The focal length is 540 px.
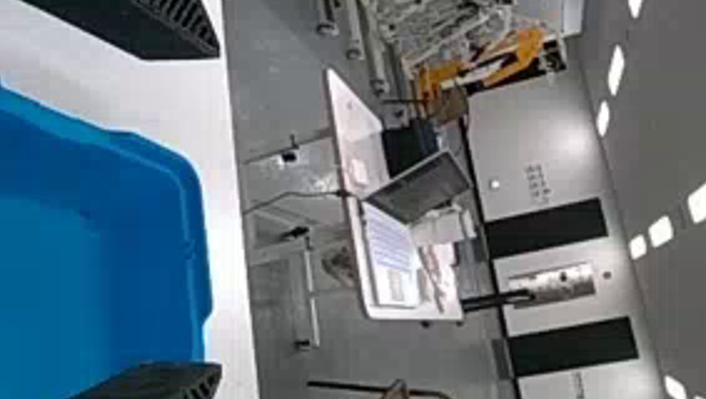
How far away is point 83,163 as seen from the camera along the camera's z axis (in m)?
0.372

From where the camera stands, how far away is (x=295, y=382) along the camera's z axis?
227.1 cm

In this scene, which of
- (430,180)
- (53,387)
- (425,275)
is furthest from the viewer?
(425,275)

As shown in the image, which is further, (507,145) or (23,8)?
(507,145)

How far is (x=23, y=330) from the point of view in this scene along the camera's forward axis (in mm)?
359

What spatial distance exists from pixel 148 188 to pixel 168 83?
0.183 metres

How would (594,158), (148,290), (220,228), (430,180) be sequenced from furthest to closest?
(594,158) → (430,180) → (220,228) → (148,290)

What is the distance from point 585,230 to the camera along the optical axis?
7.791m

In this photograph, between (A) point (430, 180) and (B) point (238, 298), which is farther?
(A) point (430, 180)

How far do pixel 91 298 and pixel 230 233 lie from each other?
209 millimetres

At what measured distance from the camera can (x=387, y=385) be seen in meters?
3.356

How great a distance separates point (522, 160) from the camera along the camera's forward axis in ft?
25.855

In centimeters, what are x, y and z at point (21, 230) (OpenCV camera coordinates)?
(-21.3, 2.0, 37.6)

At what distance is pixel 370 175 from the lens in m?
1.397

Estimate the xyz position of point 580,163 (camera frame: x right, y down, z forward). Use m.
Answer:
(3.369, -0.539, 7.709)

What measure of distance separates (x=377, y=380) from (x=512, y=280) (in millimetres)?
5365

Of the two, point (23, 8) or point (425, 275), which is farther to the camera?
point (425, 275)

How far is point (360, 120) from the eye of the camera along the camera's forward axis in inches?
57.10

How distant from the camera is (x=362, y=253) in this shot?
1.186 metres

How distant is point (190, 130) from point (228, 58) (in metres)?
1.962

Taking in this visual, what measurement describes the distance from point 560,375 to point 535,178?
3.119 m

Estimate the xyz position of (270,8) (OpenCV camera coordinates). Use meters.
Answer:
(-0.431, -1.024, 2.986)

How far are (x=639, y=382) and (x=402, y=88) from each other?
6000 millimetres
